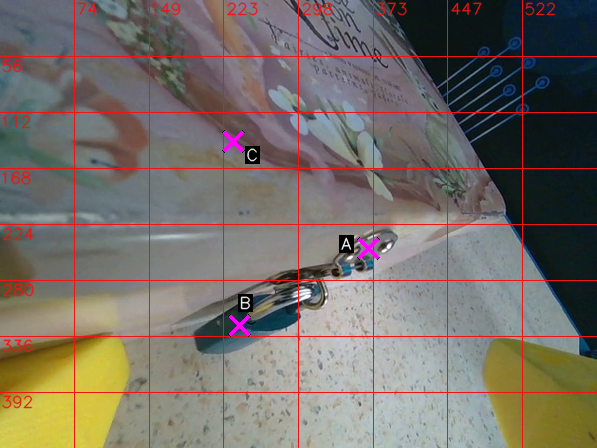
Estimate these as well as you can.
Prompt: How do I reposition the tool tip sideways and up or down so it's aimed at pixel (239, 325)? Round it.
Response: Shift it 2 centimeters left and 0 centimeters up.

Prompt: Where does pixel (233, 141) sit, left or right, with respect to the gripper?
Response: That's left.

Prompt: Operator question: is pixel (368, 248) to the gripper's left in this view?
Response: no

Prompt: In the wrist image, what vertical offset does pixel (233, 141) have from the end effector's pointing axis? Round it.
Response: 6 centimeters up.

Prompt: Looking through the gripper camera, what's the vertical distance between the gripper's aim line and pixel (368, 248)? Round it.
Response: Go 3 centimeters up.

